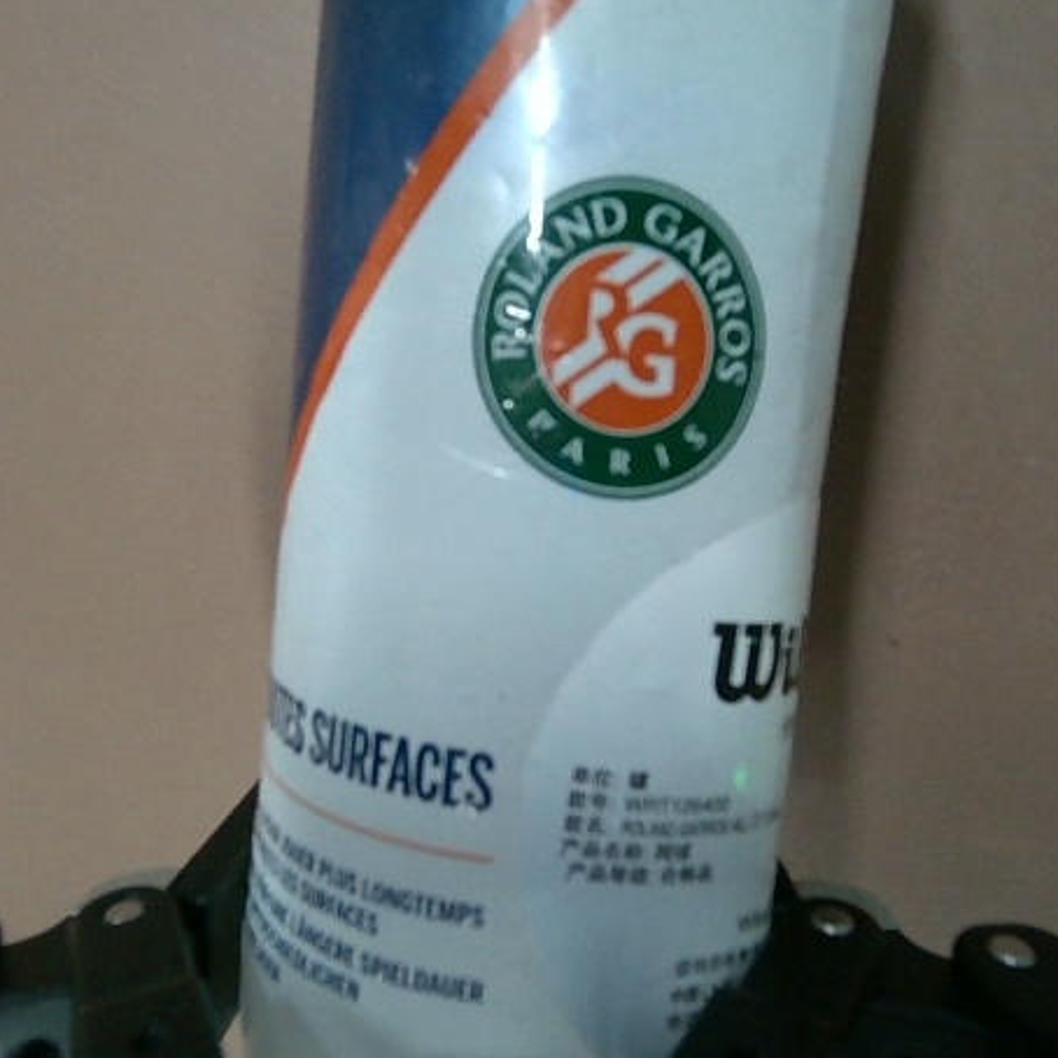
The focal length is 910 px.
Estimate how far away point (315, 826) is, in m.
0.098
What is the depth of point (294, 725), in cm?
10.1
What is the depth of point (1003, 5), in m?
0.153
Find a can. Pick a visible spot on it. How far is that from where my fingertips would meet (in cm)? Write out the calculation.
Where the fingertips would meet: pixel (500, 850), depth ≈ 16.4 cm
Can: pixel (588, 150), depth ≈ 8.6 cm
Forward = object depth - fingertip depth = 8.6 - 16.4 = -7.8 cm
Right of the fingertips ≈ 1.3 cm
Down from the fingertips ≈ -9.7 cm
Total distance = √(forward² + right² + down²) = √((-7.8)² + 1.3² + (-9.7)²) = 12.5 cm
